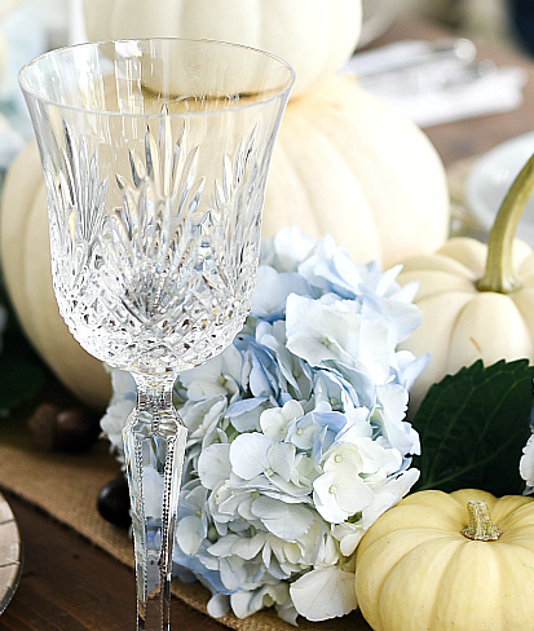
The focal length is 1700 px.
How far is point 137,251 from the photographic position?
0.70m

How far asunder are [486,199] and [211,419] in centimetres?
41

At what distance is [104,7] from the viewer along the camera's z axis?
0.93 meters

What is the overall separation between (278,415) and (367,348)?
51mm

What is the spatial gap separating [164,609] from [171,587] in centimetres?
7

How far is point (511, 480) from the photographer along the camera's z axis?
0.82 m

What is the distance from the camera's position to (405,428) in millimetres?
772

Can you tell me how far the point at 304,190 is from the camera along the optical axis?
3.04 feet

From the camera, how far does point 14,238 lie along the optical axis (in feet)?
3.15

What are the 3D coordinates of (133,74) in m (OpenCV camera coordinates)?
(-0.06, -0.11, 0.75)

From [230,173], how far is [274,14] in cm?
24

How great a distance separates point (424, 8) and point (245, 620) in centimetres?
218

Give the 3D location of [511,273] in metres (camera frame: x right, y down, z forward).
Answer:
(0.13, -0.02, 0.87)

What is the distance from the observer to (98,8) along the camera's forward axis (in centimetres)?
93

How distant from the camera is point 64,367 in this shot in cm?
97

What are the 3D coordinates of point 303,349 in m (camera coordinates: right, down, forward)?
(0.02, 0.02, 0.76)

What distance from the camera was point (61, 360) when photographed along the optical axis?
3.16 feet
